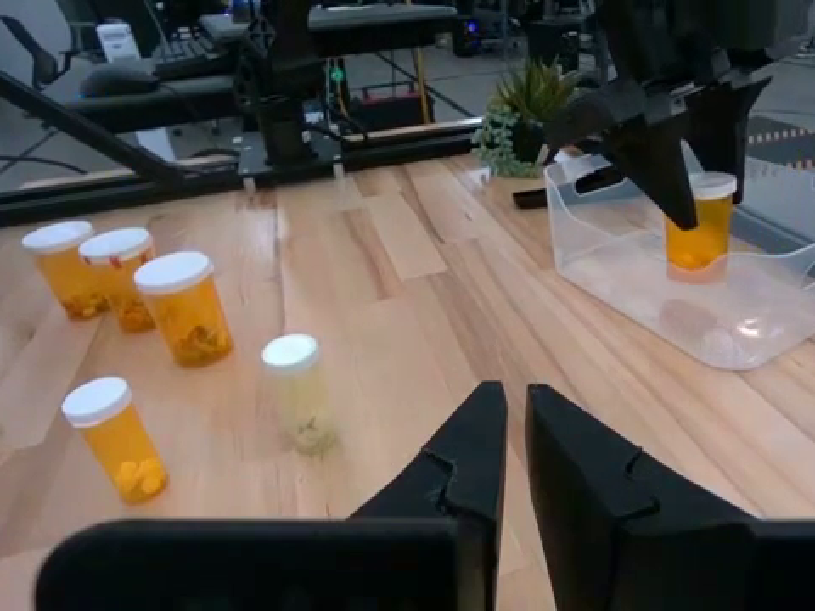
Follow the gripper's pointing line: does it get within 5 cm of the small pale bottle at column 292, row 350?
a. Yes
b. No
b.
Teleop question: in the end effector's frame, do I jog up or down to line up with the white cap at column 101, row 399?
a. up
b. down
b.
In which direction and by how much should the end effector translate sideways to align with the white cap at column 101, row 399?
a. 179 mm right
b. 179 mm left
b.
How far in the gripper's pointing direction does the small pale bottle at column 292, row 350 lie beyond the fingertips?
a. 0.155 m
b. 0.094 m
a.
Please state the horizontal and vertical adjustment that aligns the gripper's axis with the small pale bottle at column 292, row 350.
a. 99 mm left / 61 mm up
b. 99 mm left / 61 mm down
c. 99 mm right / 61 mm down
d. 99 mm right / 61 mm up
b.
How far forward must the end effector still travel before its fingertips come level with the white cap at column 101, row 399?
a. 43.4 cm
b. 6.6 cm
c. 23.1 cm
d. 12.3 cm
d.
